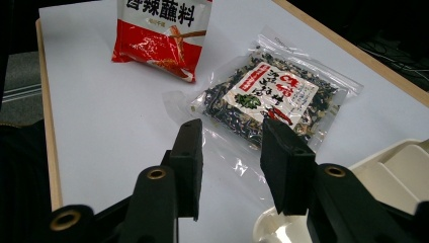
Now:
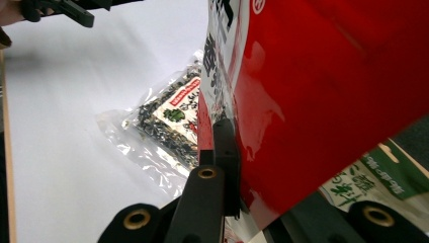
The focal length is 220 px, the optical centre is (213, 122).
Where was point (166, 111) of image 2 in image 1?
[237, 96]
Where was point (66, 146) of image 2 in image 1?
[120, 133]
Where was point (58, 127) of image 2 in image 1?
[108, 111]
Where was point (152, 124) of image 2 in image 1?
[223, 110]
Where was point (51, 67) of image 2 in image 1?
[95, 49]
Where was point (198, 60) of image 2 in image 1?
[260, 45]
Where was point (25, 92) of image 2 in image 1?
[69, 73]
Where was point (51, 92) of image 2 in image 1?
[97, 74]
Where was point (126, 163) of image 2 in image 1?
hidden
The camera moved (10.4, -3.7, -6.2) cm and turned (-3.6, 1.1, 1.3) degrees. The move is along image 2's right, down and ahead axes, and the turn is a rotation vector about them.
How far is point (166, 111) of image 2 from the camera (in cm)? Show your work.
In image 1: (237, 96)
Lens distortion: small
With the camera's turn undone = (237, 96) rotated by (3.6, -1.1, -1.3) degrees = (232, 81)
Parallax in x = 232 − 166 = 66 px
Pixels from centre = 232 − 213 = 19 px
Depth = (focal length × move right − pixels from centre × move ahead) / parallax = (220 × 10.4 − 19 × (-6.2)) / 66 = (2288 − (-117.8)) / 66 = 2405.8 / 66 = 36.5 cm
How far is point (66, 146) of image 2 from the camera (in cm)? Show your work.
In image 1: (120, 133)
Lens distortion: small
With the camera's turn undone = (120, 133) rotated by (3.6, -1.1, -1.3) degrees = (115, 121)
Parallax in x = 115 − 66 = 49 px
Pixels from centre = 115 − 213 = -98 px
Depth = (focal length × move right − pixels from centre × move ahead) / parallax = (220 × 10.4 − (-98) × (-6.2)) / 49 = (2288 − 607.6) / 49 = 1680.4 / 49 = 34.3 cm
